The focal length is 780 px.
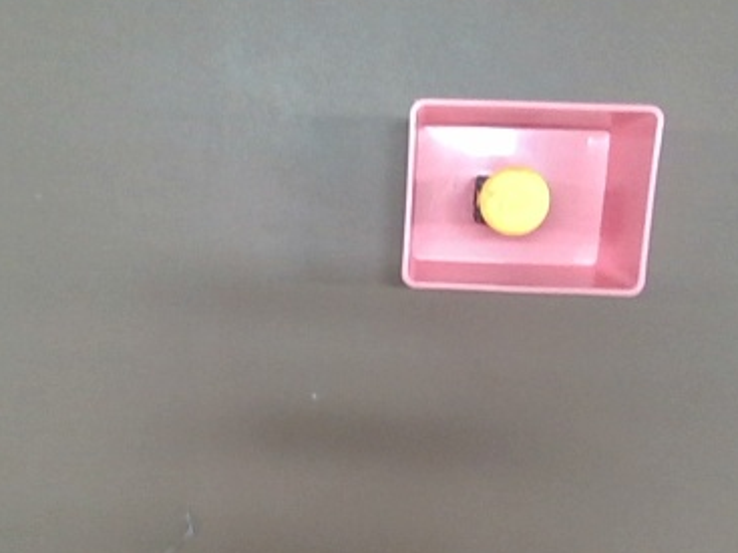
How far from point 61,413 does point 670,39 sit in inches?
19.33

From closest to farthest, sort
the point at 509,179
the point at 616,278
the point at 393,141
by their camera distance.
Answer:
1. the point at 509,179
2. the point at 616,278
3. the point at 393,141

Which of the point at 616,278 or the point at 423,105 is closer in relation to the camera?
the point at 423,105

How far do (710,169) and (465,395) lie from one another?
0.221m

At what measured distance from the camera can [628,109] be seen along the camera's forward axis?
0.466m

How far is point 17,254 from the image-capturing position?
542mm

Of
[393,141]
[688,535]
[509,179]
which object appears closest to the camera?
[509,179]

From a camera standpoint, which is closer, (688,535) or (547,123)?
(547,123)

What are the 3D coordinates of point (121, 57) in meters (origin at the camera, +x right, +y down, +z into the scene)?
(-0.166, -0.146, 0.527)

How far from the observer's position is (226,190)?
0.538m

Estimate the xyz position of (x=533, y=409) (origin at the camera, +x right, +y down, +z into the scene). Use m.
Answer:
(0.117, 0.096, 0.558)

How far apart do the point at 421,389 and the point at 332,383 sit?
6.3 cm

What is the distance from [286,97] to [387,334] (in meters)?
0.175

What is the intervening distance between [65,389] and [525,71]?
390 millimetres

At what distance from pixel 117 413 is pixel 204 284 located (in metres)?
0.117

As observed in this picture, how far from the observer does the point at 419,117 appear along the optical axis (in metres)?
0.499

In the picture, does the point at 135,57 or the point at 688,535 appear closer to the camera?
the point at 135,57

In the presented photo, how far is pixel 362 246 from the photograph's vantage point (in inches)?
21.39

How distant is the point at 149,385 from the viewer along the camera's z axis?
554 millimetres

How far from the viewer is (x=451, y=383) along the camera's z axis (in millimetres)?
555

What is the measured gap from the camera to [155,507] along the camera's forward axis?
1.852 feet

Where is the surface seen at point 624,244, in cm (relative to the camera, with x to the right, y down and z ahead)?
(15.9, -1.9, 50.2)

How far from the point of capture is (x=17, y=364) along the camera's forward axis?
55.1 cm
